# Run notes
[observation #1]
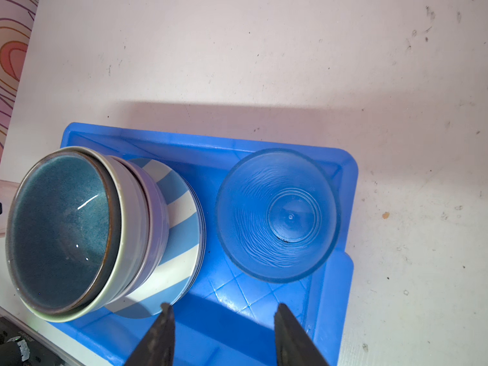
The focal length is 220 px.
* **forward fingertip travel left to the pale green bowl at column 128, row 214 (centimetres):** 9.8
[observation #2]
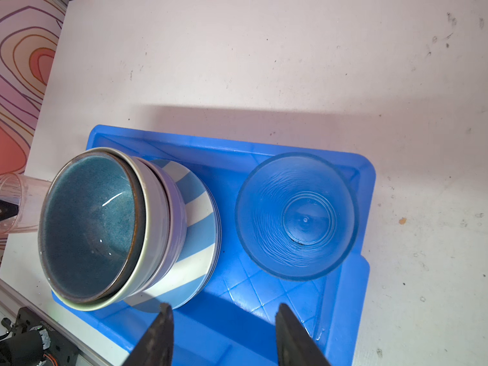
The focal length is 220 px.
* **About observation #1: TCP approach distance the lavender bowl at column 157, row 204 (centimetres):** 14.2
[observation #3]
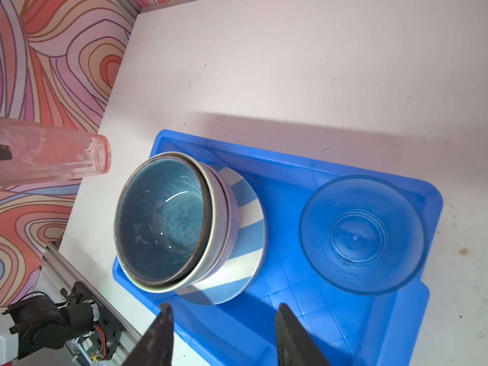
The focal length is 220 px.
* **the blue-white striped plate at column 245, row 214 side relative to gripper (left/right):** right
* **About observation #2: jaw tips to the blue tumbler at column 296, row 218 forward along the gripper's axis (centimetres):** 17.2
